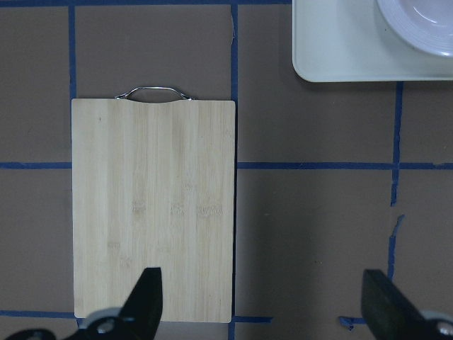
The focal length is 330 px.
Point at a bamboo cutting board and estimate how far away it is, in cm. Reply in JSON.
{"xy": [153, 164], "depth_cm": 48.7}
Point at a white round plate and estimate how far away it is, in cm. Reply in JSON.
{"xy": [422, 21], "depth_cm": 46.7}
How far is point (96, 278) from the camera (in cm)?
50.1
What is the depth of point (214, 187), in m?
0.486
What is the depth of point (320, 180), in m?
0.489
